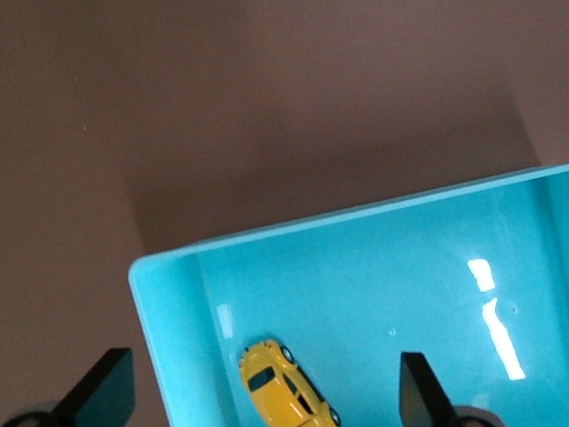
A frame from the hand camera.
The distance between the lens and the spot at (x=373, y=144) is 14.5in.
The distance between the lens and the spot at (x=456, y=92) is 13.9in.
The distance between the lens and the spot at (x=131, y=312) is 16.6in.
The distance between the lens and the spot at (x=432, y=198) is 10.8in.
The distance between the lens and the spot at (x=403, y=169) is 14.5in.
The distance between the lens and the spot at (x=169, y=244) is 16.1in.
